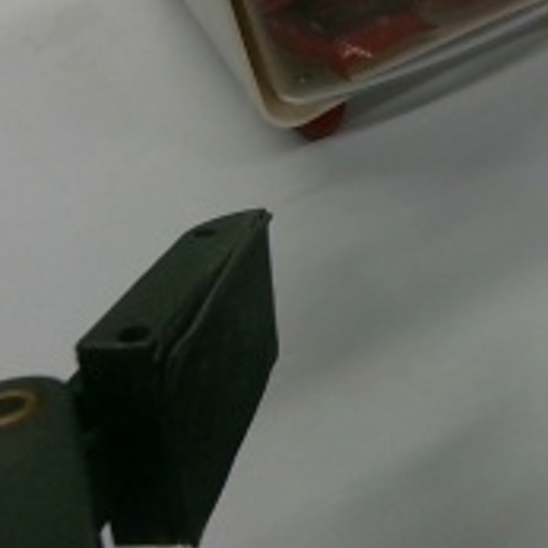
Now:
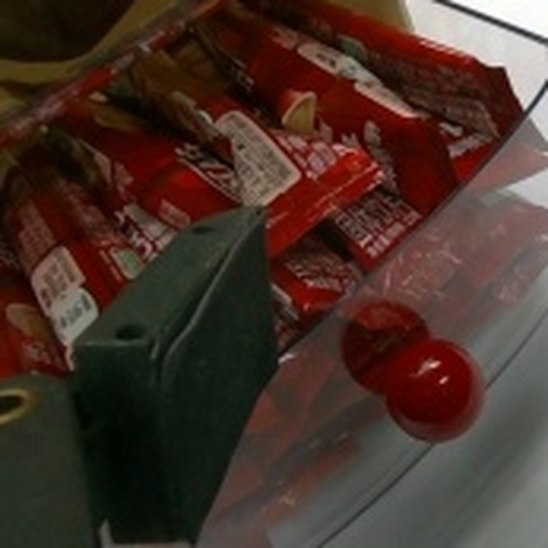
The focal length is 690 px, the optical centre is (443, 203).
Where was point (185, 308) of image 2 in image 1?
on the gripper
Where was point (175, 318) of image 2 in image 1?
on the gripper
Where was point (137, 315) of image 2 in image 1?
on the gripper
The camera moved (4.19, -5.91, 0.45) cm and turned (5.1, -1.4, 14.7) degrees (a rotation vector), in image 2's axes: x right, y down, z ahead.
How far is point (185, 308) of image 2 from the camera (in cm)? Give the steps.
In image 1: it moves with the camera, so can't triangulate
Estimated depth ≈ 7.1 cm
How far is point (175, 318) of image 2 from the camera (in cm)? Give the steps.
In image 1: it moves with the camera, so can't triangulate
Estimated depth ≈ 6.9 cm
